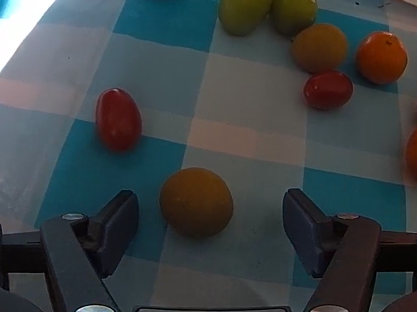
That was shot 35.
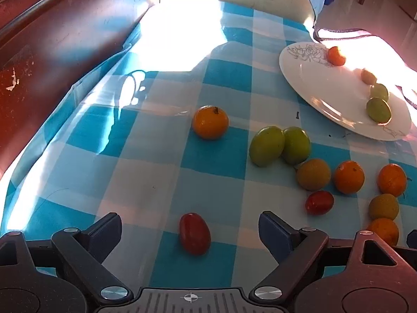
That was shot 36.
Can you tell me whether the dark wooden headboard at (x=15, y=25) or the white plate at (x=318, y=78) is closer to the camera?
The dark wooden headboard
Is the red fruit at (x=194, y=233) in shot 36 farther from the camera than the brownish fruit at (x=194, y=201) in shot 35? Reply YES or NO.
YES
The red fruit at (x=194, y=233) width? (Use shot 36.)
22 millimeters
